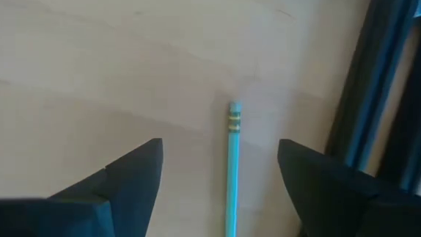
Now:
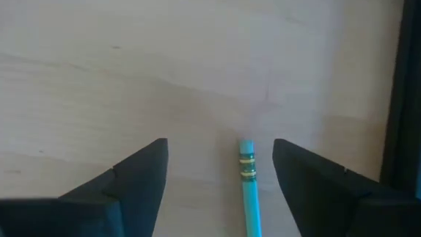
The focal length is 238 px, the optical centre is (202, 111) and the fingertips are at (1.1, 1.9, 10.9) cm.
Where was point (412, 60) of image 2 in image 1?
[364, 56]
